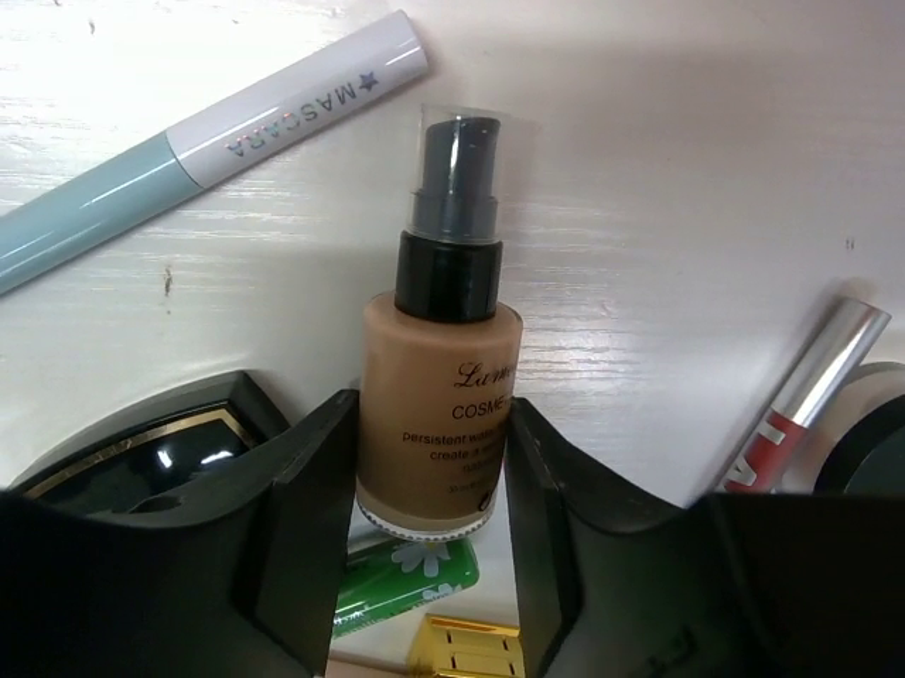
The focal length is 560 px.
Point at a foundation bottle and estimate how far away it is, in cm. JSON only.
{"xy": [441, 342], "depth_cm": 11.5}
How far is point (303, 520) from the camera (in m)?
0.10
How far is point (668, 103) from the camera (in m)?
0.14
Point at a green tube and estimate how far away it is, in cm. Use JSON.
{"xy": [393, 578], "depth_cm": 15.7}
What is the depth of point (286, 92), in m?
0.11
